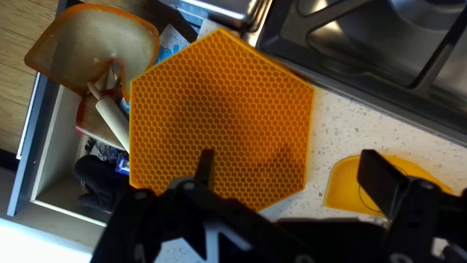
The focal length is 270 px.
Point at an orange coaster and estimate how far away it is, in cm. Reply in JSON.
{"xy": [219, 100], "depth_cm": 23.6}
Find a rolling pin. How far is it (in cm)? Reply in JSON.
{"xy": [112, 115], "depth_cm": 86.2}
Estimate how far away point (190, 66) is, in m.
0.229
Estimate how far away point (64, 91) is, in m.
0.793
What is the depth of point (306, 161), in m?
0.251
